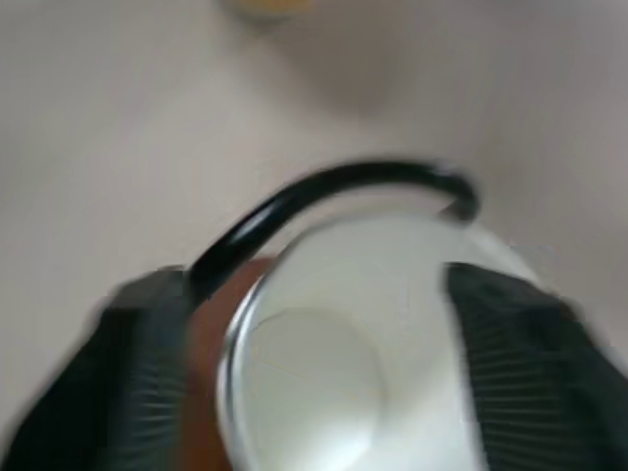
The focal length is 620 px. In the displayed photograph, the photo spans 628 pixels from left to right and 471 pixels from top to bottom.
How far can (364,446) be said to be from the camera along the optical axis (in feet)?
0.750

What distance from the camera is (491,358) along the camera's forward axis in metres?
0.089

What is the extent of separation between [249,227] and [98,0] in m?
0.183

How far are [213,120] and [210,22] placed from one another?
0.043 metres

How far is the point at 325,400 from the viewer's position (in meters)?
0.230

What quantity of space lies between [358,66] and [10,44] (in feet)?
0.468

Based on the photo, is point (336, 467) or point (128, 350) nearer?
point (128, 350)

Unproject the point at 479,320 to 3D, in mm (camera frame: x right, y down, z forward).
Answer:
(24, 13, 95)

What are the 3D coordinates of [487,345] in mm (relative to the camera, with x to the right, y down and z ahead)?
(24, 16, 91)

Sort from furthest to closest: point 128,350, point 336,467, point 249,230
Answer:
point 336,467 > point 249,230 > point 128,350

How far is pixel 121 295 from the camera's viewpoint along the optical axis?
9.1 centimetres

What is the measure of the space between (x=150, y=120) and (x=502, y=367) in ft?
0.622

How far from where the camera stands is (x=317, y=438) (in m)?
0.225

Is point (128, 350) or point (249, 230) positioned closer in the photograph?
point (128, 350)

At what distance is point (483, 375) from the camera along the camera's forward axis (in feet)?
0.301

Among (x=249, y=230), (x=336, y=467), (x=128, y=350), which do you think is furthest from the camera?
(x=336, y=467)

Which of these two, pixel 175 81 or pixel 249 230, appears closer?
pixel 249 230

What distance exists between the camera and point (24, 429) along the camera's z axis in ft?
0.211

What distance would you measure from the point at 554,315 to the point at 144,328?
52mm

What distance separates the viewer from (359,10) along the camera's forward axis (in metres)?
0.276

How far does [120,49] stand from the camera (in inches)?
9.52

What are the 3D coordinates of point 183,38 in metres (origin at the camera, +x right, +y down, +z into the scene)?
(-0.054, -0.081, 0.251)

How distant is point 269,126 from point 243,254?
0.516 ft
